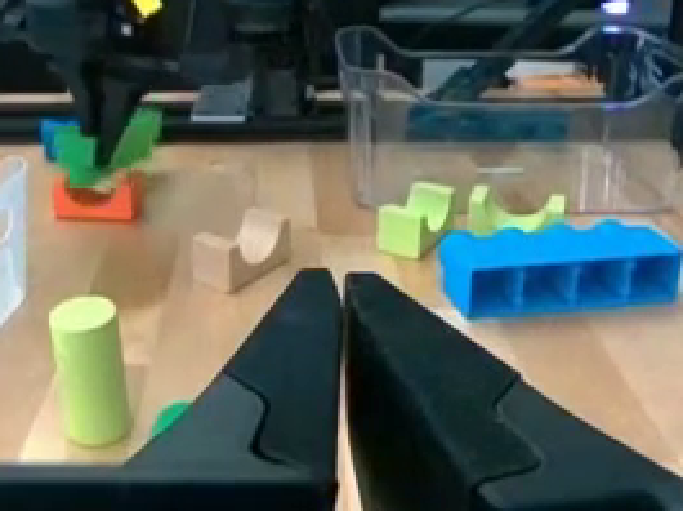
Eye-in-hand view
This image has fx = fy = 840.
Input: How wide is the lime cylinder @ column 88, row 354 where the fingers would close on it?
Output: The estimated width of the lime cylinder @ column 88, row 354 is 2.8 cm.
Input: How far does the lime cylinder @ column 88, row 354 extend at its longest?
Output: Measured along its longest side, the lime cylinder @ column 88, row 354 is about 6.7 cm.
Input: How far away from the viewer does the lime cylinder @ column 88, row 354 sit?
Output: In camera coordinates, the lime cylinder @ column 88, row 354 has a depth of 35.6 cm.
